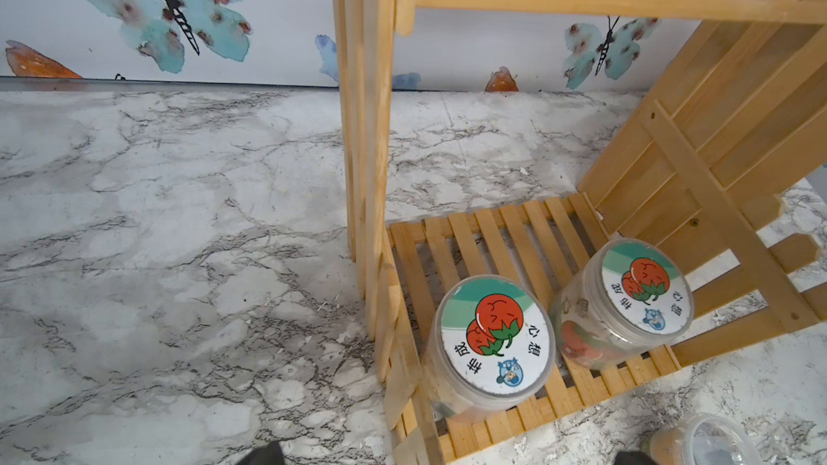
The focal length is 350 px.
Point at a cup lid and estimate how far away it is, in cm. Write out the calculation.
Position in the image: (492, 319)
Edges: (491, 276), (500, 395)
Apparent size = √((500 - 491)² + (395 - 276)²) = 119 px
Actual size ≈ 7.5 cm
Depth = focal length · actual size / apparent size = 350 · 7.5 / 119 = 22.1 cm
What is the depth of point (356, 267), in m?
0.337
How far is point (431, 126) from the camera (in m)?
0.462
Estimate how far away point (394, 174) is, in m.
0.413
